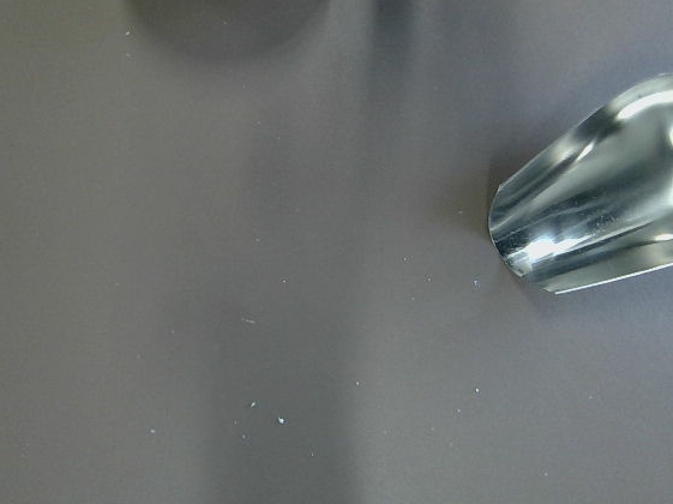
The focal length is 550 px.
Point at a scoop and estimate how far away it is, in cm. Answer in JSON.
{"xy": [611, 204], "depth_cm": 30.8}
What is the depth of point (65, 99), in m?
0.36
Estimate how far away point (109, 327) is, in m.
0.35
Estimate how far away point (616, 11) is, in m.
0.34
